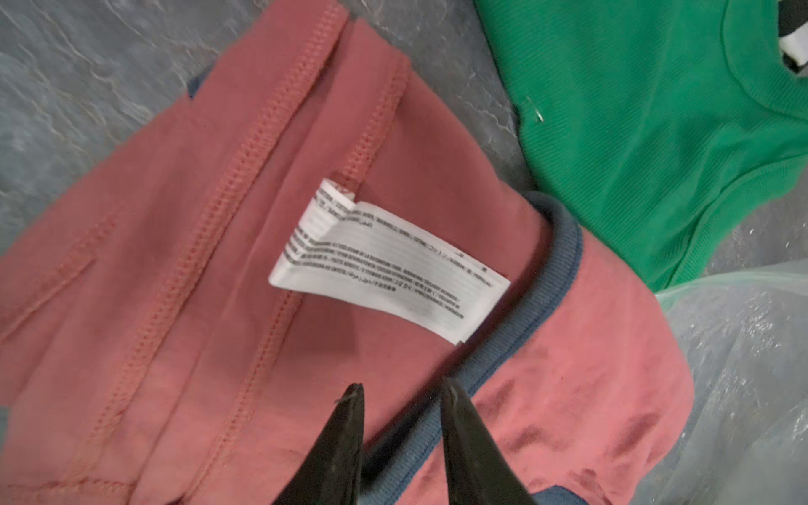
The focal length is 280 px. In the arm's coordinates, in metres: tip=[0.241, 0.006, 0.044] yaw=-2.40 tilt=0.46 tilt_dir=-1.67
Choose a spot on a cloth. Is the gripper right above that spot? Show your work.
Cloth: at (660, 102)
Spot straight below the gripper: (390, 380)
Error right in the image ≈ 0.147 m
Error up in the image ≈ 0.108 m
Image right, in the arm's axes = (cos(yaw), sin(yaw)) = (cos(-2.40), sin(-2.40)) = (-0.737, -0.675)
Image up, in the arm's axes = (-sin(yaw), cos(yaw)) = (0.675, -0.737)
Move = error right * image right + error up * image up = 0.147 * (-0.737, -0.675) + 0.108 * (0.675, -0.737) = (-0.035, -0.179) m
Target = tip + move = (0.241, 0.006) + (-0.035, -0.179) = (0.206, -0.173) m
Distance to move = sqrt((-0.035)^2 + (-0.179)^2) = 0.182 m
Lined up (within 0.02 m)? 0.182 >= 0.02, so no
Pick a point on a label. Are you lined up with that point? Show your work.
Label: at (357, 256)
Spot straight below the gripper: (390, 380)
Error right in the image ≈ -0.012 m
Error up in the image ≈ 0.048 m
Image right, in the arm's axes = (cos(yaw), sin(yaw)) = (cos(-2.40), sin(-2.40)) = (-0.737, -0.675)
Image up, in the arm's axes = (-sin(yaw), cos(yaw)) = (0.675, -0.737)
Move = error right * image right + error up * image up = -0.012 * (-0.737, -0.675) + 0.048 * (0.675, -0.737) = (0.041, -0.027) m
Target = tip + move = (0.241, 0.006) + (0.041, -0.027) = (0.282, -0.021) m
Distance to move = sqrt(0.041^2 + (-0.027)^2) = 0.049 m
Lined up (within 0.02 m)? 0.049 >= 0.02, so no
